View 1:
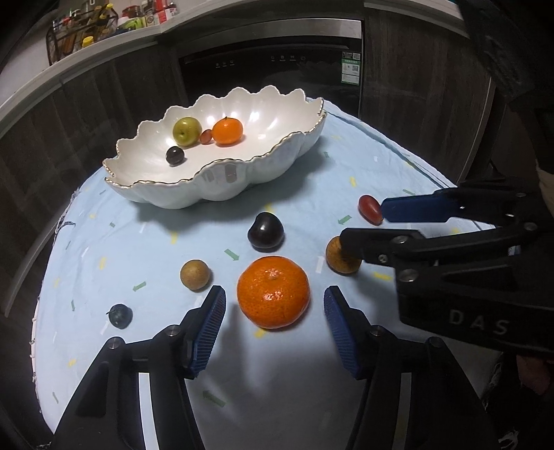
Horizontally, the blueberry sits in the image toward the left.
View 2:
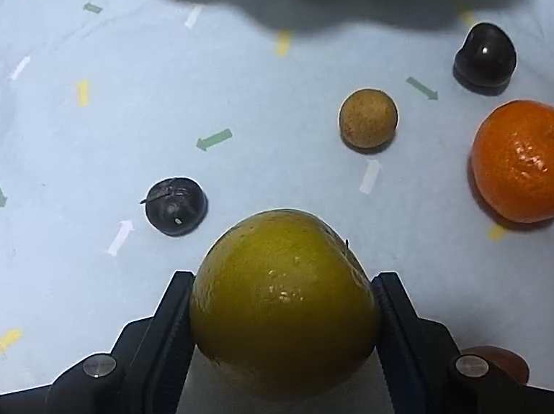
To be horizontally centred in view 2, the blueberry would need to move right.
